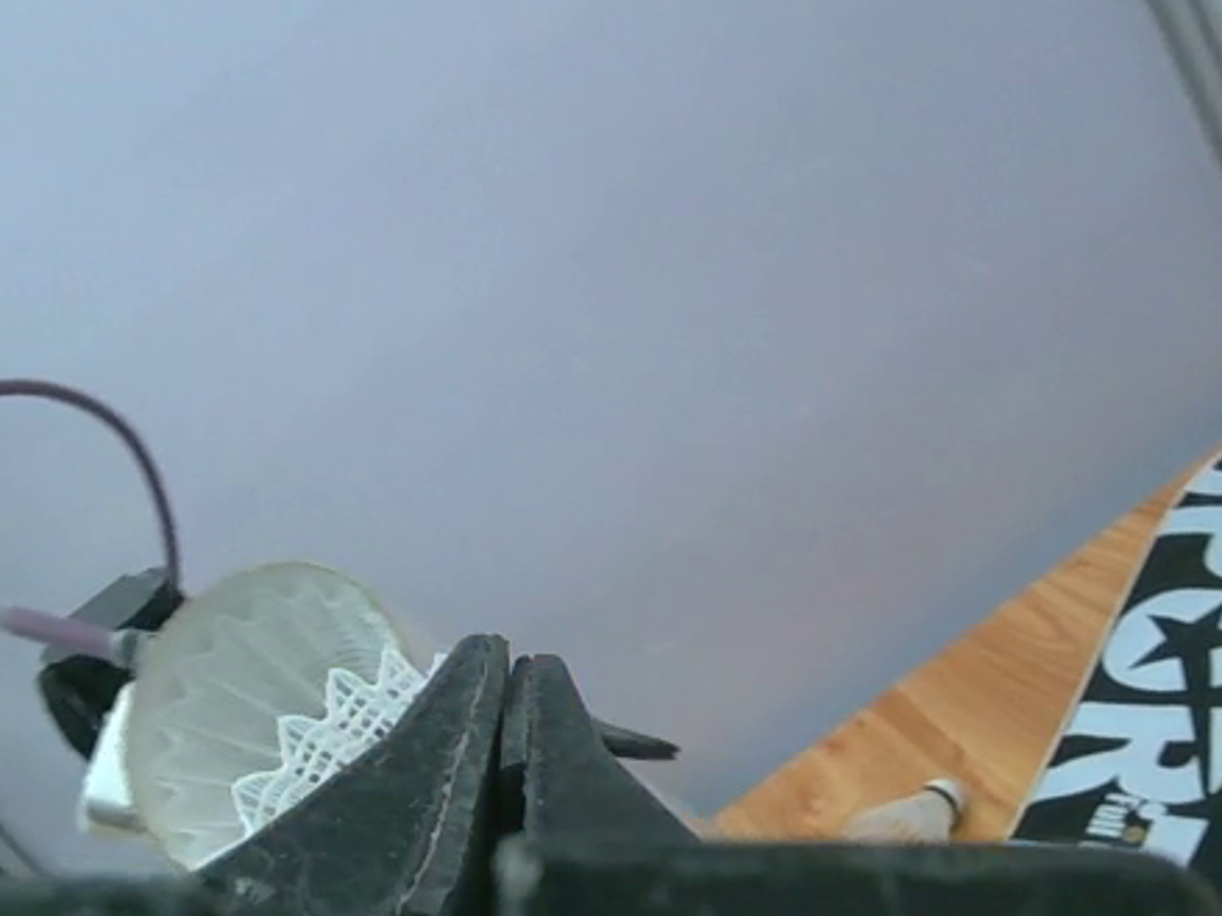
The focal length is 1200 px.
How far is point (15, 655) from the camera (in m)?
0.789
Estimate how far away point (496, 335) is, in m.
0.809
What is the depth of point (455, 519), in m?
0.829
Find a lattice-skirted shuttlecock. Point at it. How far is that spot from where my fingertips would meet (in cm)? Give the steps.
Where the fingertips would meet: pixel (510, 667), depth ≈ 14.9 cm
Lattice-skirted shuttlecock: pixel (321, 736), depth ≈ 22.9 cm
Forward = object depth − fingertip depth = 22.9 − 14.9 = 8.0 cm
Right of the fingertips ≈ -4.0 cm
Down from the fingertips ≈ 2.3 cm
Distance = √(forward² + right² + down²) = √(8.0² + (-4.0)² + 2.3²) = 9.2 cm
